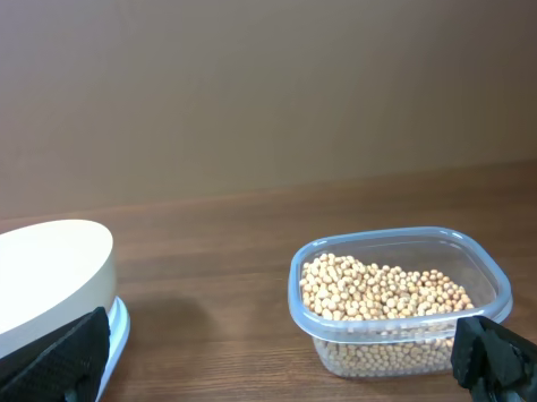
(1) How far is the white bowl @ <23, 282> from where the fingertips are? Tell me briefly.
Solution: Around 14.9 inches to the white bowl @ <23, 282>.
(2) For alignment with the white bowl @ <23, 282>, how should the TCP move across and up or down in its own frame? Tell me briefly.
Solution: Go 10.4 inches left and 6.1 inches down.
